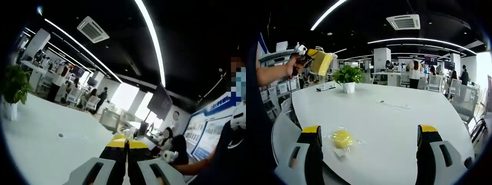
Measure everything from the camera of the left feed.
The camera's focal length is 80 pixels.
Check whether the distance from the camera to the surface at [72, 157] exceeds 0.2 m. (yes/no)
Yes

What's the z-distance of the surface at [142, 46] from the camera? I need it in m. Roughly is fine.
2.0 m

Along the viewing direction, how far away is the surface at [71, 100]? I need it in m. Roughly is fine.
2.2 m

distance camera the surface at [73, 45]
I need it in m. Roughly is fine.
3.1 m

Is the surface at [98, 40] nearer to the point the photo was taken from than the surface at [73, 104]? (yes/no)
Yes

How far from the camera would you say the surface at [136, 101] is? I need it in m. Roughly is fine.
5.3 m

